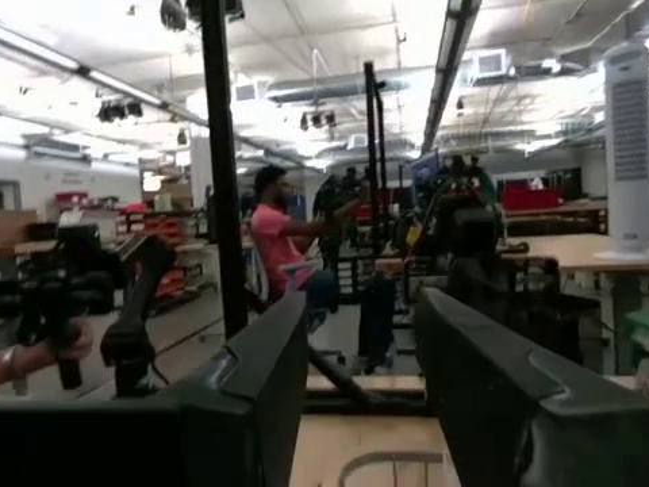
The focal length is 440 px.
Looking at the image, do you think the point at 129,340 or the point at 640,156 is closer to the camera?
the point at 129,340

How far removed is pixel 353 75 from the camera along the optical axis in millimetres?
5330

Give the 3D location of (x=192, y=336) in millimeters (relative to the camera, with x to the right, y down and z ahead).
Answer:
(-1174, 823, 3897)

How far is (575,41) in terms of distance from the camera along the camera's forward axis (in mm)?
4765

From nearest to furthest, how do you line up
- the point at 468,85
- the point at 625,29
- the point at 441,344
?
1. the point at 441,344
2. the point at 625,29
3. the point at 468,85

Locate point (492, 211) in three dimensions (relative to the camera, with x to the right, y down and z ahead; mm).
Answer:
(208, -39, 548)

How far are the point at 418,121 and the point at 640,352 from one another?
5.050m

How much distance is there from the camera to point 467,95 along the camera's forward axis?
533.0cm

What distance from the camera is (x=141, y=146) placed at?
5.429 m

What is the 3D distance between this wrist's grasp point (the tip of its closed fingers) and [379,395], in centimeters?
73.7

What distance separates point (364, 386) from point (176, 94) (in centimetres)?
513.7

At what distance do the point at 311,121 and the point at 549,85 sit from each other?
285.5 centimetres

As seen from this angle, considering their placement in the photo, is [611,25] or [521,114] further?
[521,114]

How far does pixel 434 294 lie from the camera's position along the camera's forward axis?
102 millimetres

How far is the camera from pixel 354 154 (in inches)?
222.15

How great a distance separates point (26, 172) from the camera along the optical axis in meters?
4.992

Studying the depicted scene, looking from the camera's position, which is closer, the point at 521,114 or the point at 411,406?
the point at 411,406

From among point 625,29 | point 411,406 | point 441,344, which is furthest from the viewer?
point 625,29

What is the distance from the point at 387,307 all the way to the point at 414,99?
3461 millimetres

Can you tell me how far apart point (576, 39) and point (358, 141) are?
102.26 inches

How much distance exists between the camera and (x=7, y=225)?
253.4 cm

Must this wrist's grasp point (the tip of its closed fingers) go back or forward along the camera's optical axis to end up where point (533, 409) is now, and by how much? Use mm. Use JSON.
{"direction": "back", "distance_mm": 51}

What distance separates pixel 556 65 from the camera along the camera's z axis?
16.300ft

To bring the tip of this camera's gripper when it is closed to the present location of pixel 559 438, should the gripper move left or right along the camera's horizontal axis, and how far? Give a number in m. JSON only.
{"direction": "right", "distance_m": 0.020}

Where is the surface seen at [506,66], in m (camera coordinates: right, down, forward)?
(2.061, -2.001, 4.997)

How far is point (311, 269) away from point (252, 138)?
340.4 centimetres

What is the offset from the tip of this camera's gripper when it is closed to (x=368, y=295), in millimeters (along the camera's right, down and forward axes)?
(228, 263, 2285)
